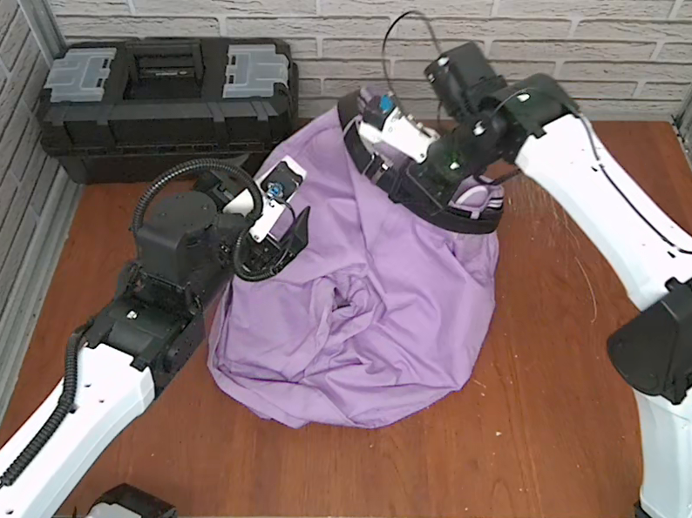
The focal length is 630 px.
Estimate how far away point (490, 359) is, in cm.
92.2
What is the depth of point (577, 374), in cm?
91.5
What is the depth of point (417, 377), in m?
0.90
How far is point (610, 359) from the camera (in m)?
0.59
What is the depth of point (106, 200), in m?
1.10
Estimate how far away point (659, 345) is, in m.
0.52
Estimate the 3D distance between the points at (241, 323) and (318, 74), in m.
0.50
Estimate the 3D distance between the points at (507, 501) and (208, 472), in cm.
38.9
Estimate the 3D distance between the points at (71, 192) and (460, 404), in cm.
77.1
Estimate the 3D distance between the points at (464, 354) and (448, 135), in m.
0.34
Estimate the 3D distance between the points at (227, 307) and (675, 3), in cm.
90.0
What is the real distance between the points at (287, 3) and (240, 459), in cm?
71.9
